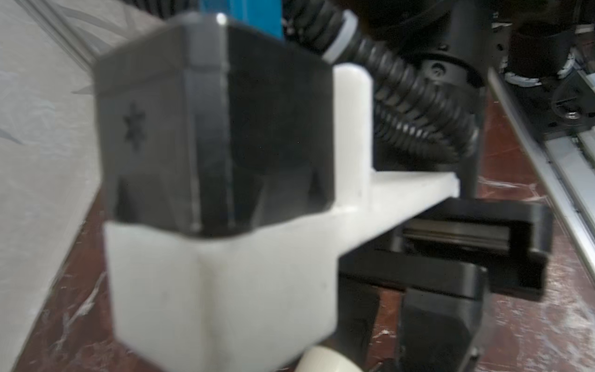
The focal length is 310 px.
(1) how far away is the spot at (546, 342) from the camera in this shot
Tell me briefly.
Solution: Approximately 23.8 cm.
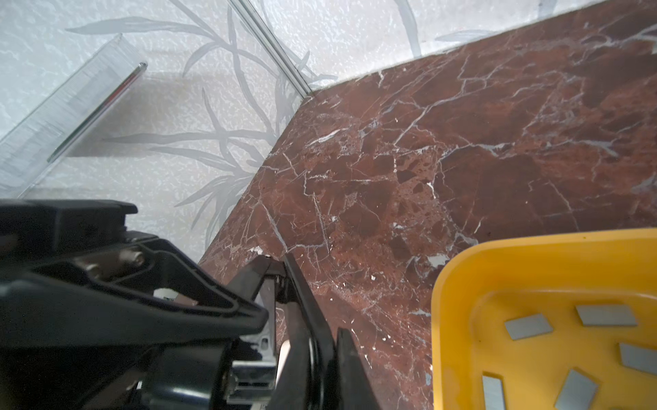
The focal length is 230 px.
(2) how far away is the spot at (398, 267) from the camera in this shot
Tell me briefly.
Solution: Approximately 27.9 cm.
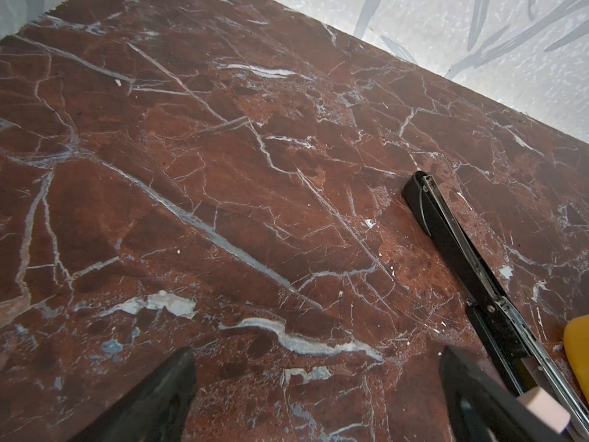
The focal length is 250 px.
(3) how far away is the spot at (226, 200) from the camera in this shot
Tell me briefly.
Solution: Approximately 22.6 cm.
